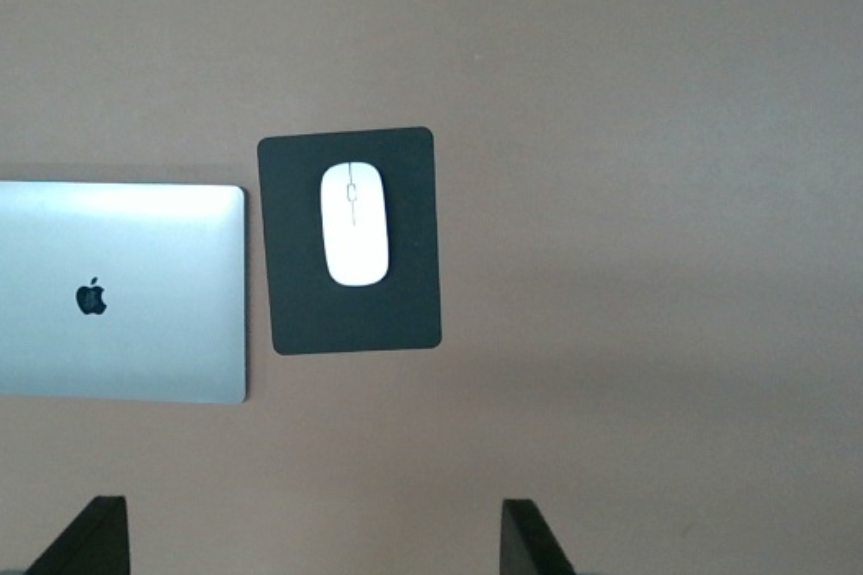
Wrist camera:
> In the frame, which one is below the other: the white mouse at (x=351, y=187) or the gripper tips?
The gripper tips.
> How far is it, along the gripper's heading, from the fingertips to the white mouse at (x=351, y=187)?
~42.1 centimetres.
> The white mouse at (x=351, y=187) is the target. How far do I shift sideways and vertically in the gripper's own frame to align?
0.7 centimetres to the right, 12.0 centimetres up.
